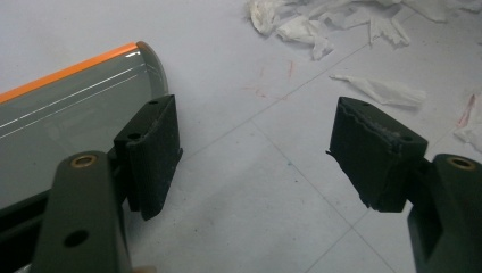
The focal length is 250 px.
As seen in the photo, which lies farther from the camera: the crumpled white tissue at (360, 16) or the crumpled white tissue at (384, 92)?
the crumpled white tissue at (360, 16)

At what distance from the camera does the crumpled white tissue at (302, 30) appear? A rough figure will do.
approximately 22 centimeters

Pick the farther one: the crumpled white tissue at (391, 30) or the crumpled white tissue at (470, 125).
the crumpled white tissue at (391, 30)

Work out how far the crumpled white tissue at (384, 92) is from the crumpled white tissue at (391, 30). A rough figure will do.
approximately 8 centimeters

